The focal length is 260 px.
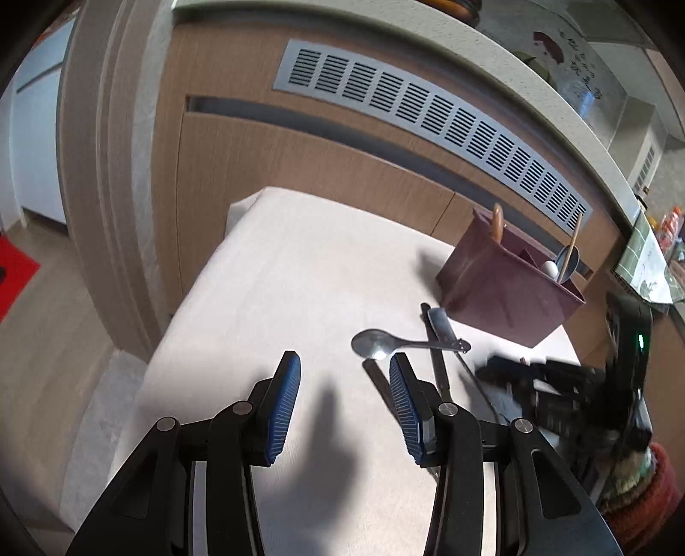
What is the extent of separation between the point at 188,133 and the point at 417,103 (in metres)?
0.34

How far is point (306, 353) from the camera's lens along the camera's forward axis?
190mm

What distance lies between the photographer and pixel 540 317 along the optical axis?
256 millimetres

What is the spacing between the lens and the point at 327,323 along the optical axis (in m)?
0.22

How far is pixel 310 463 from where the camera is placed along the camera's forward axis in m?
0.13

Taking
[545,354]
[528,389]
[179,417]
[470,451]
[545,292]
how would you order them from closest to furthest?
[470,451] < [179,417] < [528,389] < [545,292] < [545,354]

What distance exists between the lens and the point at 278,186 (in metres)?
0.37

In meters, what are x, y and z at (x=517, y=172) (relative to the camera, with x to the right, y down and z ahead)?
(0.271, -0.182, 0.316)

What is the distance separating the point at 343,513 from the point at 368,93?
419 millimetres

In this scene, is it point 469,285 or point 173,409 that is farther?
point 469,285

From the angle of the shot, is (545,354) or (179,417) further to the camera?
(545,354)

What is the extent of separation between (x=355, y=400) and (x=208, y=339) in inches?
4.47

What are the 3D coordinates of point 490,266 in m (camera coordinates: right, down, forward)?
(0.143, -0.022, 0.227)

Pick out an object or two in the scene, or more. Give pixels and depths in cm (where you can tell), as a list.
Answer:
- grey vent grille (428, 111): 28.1 cm
- maroon utensil holder (510, 295): 24.2 cm
- red mat (13, 274)
- wooden chopstick (572, 244)

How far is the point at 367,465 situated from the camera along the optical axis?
142 mm

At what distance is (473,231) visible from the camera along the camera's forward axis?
262 millimetres

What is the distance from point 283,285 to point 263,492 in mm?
168

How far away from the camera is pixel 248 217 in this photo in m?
0.29
